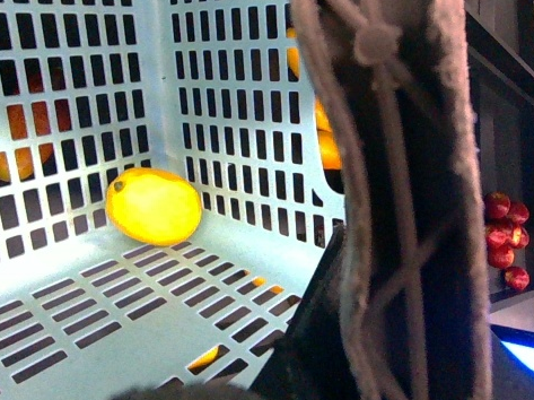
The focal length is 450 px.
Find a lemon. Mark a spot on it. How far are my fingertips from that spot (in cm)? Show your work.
Where the fingertips would meet: pixel (368, 224), depth ≈ 10.2 cm
Lemon: pixel (155, 206), depth ≈ 31.6 cm
Ahead = object depth - fingertip depth = 31.6 - 10.2 = 21.4 cm
Right of the fingertips ≈ -12.8 cm
Down from the fingertips ≈ 2.6 cm
Distance = √(ahead² + right² + down²) = √(21.4² + (-12.8)² + 2.6²) = 25.1 cm
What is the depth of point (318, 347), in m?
0.062
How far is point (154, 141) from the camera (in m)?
0.344
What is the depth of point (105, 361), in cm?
22.7
